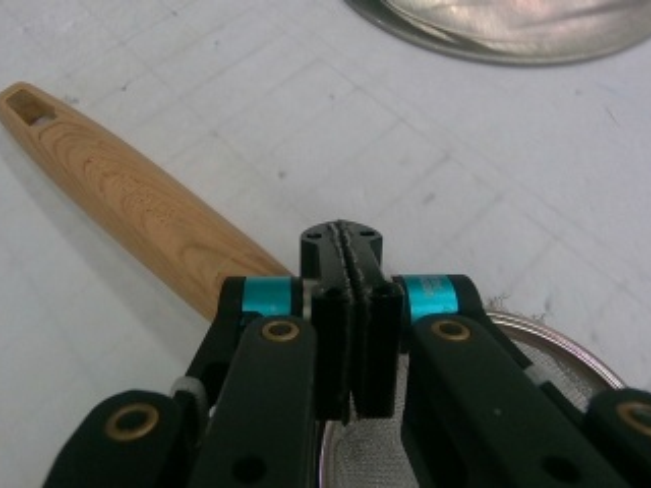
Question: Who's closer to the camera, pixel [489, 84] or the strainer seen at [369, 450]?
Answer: strainer seen at [369, 450]

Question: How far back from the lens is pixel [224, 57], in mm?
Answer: 158

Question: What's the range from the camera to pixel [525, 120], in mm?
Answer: 147

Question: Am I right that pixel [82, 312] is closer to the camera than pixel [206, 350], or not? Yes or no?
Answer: no

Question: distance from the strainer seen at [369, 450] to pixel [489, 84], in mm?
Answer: 124

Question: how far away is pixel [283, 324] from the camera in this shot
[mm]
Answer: 70

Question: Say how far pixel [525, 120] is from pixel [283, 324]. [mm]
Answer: 117

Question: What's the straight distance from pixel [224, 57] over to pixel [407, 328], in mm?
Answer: 126

